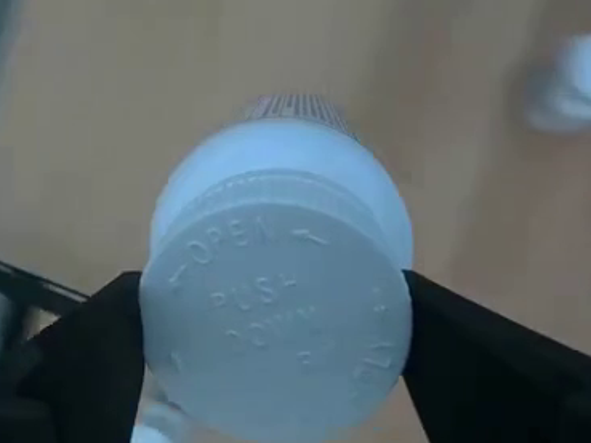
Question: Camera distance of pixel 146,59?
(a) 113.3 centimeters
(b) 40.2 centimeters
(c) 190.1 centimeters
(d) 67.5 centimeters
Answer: b

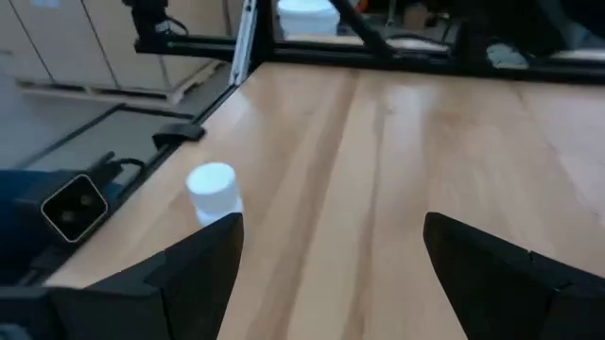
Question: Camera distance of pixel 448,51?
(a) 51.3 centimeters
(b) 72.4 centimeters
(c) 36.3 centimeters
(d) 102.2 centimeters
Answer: a

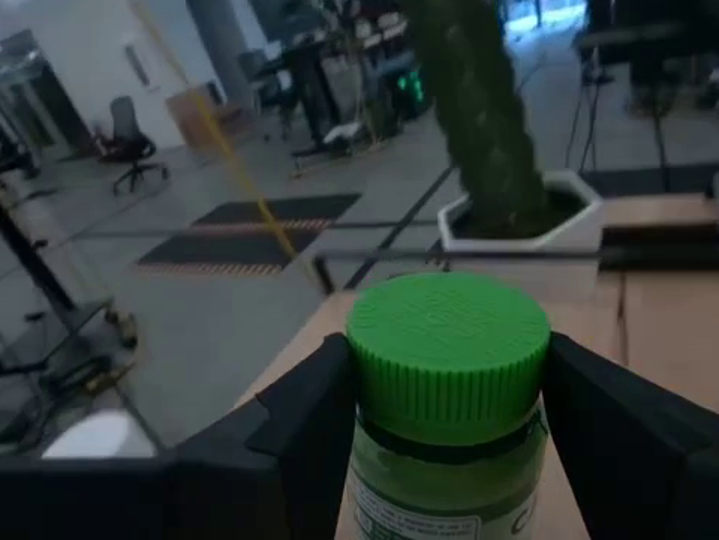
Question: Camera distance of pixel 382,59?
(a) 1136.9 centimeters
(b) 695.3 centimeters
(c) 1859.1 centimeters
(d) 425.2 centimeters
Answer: d

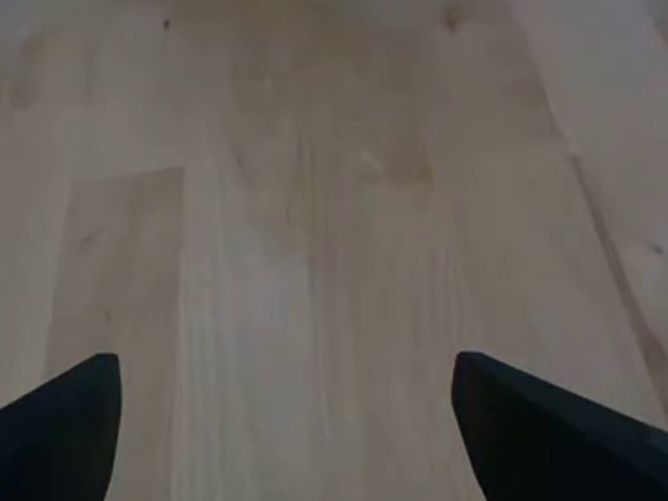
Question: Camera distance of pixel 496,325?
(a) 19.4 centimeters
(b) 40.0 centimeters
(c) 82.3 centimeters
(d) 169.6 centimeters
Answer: a

